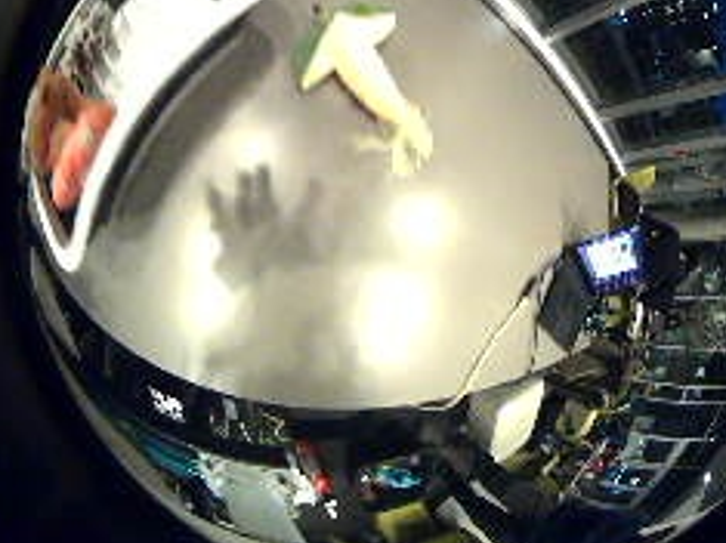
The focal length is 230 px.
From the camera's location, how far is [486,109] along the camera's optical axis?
344 millimetres

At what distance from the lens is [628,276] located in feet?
1.545

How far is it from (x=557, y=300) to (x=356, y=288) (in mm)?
578

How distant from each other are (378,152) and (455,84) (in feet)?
0.739

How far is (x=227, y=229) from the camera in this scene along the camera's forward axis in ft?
0.895

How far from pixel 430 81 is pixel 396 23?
5.12 inches

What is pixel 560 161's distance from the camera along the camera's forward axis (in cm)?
46.4

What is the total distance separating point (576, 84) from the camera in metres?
0.942

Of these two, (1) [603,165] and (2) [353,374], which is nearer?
(2) [353,374]

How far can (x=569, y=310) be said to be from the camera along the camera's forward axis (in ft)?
1.879

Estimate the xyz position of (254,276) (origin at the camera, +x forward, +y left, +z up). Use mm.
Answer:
(295, 134, -12)

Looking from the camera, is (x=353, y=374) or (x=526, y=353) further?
(x=526, y=353)

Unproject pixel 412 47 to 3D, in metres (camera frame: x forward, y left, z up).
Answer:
(0.267, -0.059, 0.375)

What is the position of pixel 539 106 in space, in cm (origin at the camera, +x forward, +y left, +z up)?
(39.2, -47.2, 43.0)

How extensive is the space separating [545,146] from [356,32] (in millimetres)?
573

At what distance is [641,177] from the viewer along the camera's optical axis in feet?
3.077

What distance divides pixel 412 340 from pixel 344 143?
12.70 inches

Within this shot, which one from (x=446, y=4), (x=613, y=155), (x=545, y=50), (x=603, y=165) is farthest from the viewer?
(x=613, y=155)

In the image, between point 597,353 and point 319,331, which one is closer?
point 319,331

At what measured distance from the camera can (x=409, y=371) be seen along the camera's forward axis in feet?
1.315

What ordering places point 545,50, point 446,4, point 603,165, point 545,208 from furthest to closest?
point 545,50, point 603,165, point 545,208, point 446,4

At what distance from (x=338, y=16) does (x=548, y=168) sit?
0.622 metres

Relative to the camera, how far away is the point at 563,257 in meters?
0.517
